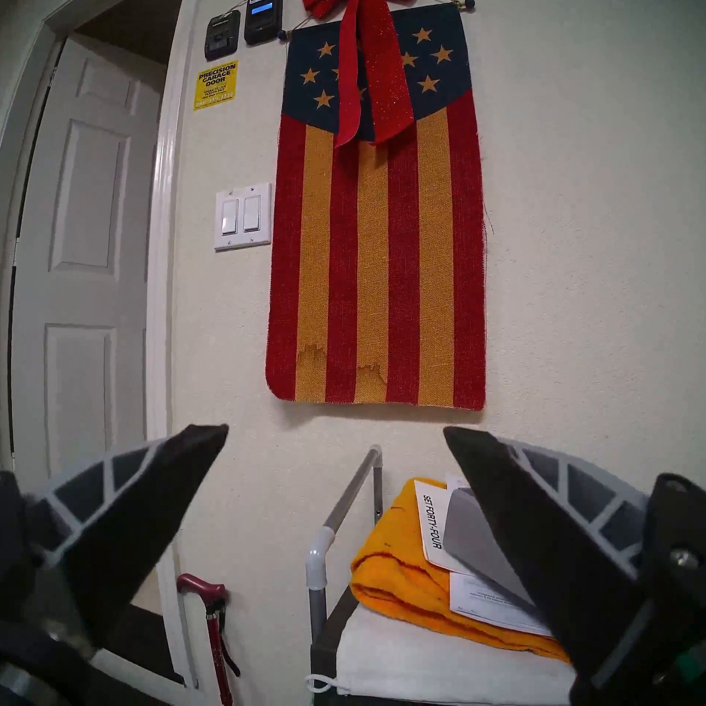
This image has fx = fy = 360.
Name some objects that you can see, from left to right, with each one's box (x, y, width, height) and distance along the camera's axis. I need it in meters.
1. white door: [11, 36, 154, 455]; 1.191 m
2. red walking cane: [176, 573, 64, 133]; 0.595 m
3. yellow sticker: [194, 61, 43, 49]; 0.685 m
4. white light switch: [214, 183, 58, 68]; 0.638 m
5. american flag banner: [266, 4, 219, 406]; 0.564 m
6. orange folded cloth: [350, 479, 218, 183]; 0.231 m

